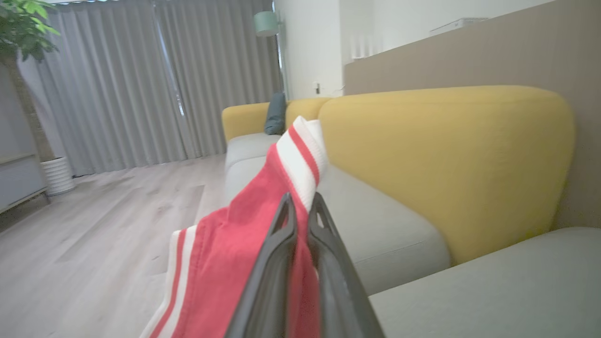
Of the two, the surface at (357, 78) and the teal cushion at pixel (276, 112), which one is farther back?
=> the teal cushion at pixel (276, 112)
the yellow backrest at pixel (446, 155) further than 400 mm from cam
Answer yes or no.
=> yes
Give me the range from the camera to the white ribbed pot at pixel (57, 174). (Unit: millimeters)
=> 2317 mm
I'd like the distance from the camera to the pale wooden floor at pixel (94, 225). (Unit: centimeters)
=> 156.9 cm
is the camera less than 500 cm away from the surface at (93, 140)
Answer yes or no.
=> yes
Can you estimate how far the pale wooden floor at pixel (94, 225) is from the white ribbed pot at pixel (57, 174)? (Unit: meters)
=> 1.389 m
